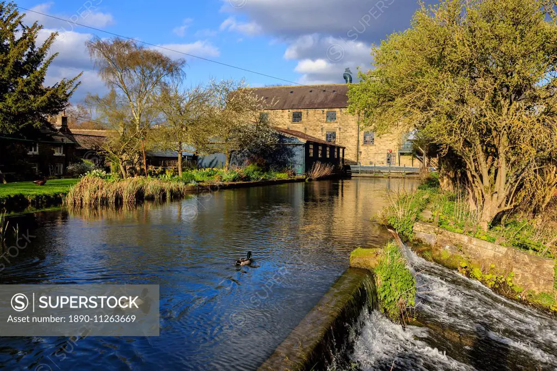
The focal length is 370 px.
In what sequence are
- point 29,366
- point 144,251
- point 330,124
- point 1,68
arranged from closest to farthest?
point 29,366 < point 144,251 < point 1,68 < point 330,124

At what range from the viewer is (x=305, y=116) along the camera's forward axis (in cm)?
5500

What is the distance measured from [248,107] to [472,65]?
2357 centimetres

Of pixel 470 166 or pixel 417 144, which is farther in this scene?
pixel 417 144

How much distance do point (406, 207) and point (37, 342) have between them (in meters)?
10.8

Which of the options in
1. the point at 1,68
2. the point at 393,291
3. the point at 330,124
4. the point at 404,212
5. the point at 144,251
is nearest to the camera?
the point at 393,291

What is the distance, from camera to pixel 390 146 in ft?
168

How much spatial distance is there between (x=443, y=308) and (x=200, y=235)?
7.19 meters

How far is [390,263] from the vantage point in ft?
24.0

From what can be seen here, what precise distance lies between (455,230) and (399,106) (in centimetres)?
502

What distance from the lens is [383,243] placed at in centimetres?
1062

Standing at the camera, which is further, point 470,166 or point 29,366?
point 470,166

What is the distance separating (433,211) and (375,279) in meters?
6.26

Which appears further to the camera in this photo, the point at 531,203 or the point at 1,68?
the point at 1,68

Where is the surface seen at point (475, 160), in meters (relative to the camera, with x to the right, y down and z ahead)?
(6.15, -0.77, 11.54)

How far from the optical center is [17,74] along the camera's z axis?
25391 millimetres

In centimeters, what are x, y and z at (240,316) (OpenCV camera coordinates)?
(-62, 210, 593)

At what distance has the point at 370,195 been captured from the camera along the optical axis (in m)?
24.3

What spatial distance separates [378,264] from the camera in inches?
307

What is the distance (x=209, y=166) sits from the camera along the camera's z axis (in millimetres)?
38438

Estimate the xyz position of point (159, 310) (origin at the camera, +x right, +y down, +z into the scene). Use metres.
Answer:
(-1.97, 2.07, 6.11)

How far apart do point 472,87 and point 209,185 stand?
62.0 ft

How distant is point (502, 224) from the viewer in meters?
10.2
